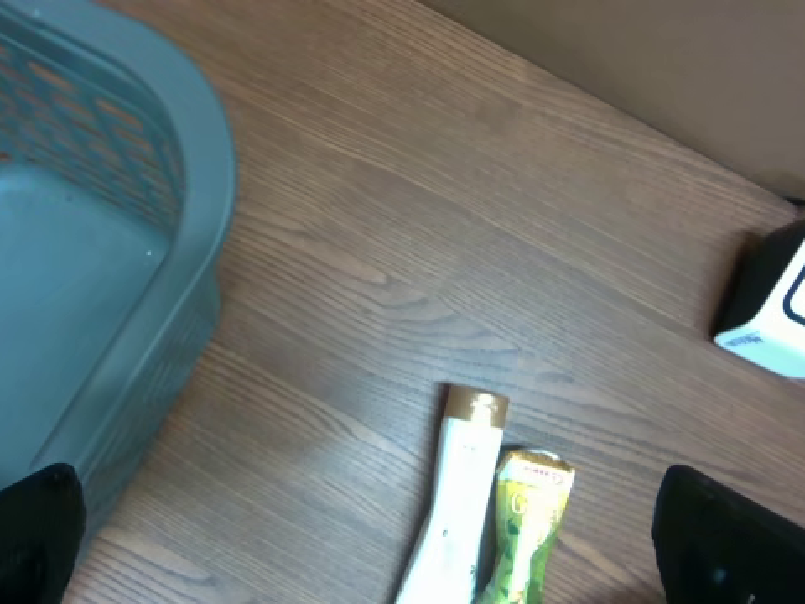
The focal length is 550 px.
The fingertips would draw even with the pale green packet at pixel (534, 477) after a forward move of 25 centimeters.
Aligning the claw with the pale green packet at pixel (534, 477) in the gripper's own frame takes 13 centimeters right and 23 centimeters down.
